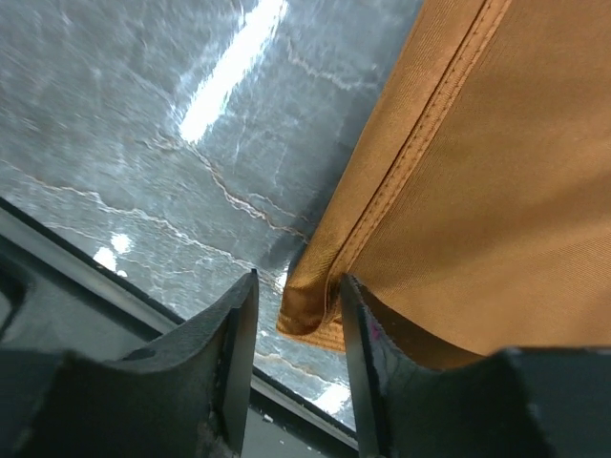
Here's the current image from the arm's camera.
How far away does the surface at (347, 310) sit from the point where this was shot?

12.2cm

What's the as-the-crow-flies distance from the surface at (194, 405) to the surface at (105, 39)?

12.7cm

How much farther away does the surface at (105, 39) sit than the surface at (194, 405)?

6.8cm

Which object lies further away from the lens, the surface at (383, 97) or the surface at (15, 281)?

The surface at (15, 281)

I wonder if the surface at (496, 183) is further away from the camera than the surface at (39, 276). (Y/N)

N

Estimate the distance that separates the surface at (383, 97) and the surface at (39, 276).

16.8cm

